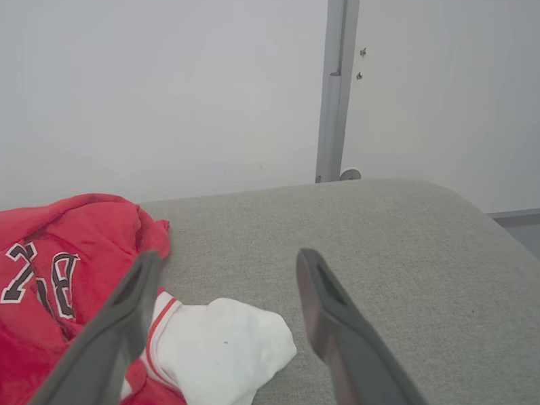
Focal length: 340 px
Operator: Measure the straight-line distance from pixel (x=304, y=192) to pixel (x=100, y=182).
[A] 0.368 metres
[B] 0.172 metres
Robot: A
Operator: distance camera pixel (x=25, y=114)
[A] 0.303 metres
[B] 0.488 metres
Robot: B
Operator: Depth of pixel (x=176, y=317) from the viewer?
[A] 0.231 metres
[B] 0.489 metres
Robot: A
